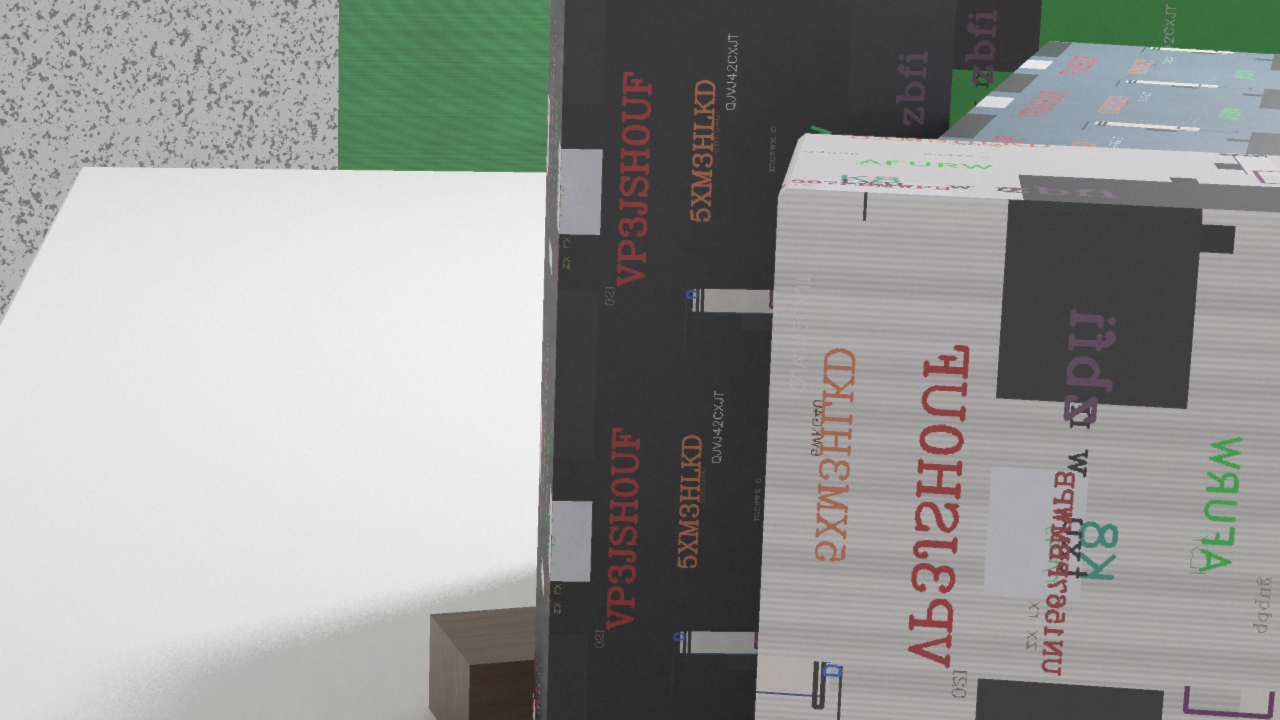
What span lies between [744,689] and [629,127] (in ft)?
0.348

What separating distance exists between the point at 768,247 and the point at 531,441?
1.195 feet

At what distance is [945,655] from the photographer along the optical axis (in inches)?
10.57

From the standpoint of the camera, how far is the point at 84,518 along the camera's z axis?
0.727 m

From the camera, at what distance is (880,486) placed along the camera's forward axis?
0.870 feet

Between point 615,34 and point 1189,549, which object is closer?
point 1189,549

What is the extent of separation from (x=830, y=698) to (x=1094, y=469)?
0.036 metres

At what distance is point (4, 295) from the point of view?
372.1 cm

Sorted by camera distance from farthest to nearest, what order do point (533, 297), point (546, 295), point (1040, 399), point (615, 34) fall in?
point (533, 297) > point (546, 295) > point (615, 34) > point (1040, 399)

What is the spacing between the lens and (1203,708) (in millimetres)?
267

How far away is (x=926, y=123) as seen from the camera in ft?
1.516

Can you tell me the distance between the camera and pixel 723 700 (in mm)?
484

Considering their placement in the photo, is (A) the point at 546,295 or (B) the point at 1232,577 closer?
(B) the point at 1232,577

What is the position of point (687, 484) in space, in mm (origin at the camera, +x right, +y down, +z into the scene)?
(9, 22, 474)

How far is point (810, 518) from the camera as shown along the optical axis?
267mm

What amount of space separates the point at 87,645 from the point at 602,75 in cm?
24.1

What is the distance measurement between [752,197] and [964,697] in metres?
0.204

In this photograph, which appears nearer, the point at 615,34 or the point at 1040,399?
the point at 1040,399

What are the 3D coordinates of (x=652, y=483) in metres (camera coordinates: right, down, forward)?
(0.002, 0.022, 0.474)

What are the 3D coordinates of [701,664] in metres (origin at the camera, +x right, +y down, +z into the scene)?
(0.011, 0.056, 0.482)

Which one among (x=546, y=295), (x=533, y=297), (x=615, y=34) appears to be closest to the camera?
(x=615, y=34)

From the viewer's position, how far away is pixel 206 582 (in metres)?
0.675

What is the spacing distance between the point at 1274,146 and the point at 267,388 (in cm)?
49.6
